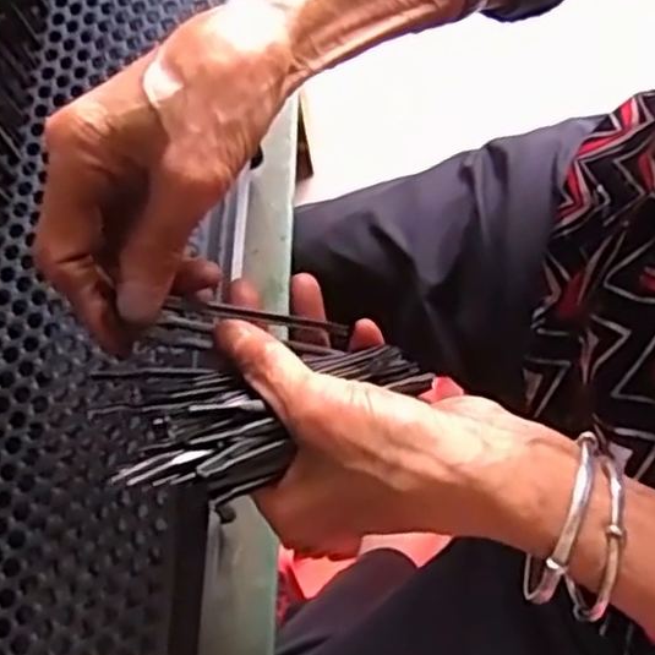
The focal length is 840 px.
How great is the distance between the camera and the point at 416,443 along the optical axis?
29.7 centimetres

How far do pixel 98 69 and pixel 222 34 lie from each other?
0.553ft

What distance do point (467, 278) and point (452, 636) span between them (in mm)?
227

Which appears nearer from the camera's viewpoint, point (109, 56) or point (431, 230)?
point (109, 56)

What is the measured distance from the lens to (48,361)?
1.342 feet

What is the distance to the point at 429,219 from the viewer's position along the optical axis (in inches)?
22.14

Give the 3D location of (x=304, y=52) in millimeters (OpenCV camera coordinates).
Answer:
(-9, -111, 333)

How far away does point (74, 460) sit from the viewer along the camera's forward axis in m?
0.39

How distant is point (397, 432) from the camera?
0.30m

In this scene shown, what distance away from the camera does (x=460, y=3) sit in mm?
382

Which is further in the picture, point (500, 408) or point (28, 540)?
point (28, 540)

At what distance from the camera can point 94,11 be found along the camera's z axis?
1.534ft

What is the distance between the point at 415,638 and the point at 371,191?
29.9 centimetres

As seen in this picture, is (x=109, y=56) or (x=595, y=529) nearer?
(x=595, y=529)

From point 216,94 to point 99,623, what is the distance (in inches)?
9.01

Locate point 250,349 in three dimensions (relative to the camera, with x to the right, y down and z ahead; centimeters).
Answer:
(-2.9, 0.8, 33.5)

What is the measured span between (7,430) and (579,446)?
25.5 cm

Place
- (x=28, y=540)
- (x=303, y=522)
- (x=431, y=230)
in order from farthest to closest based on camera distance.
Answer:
(x=431, y=230) > (x=28, y=540) > (x=303, y=522)

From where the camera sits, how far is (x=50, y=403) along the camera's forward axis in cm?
40.4

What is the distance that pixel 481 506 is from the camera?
295mm

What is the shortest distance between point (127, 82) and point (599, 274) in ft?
0.85

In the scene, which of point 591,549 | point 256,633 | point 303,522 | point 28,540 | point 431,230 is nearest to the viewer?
point 591,549

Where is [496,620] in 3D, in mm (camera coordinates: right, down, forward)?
(108, 183, 533)
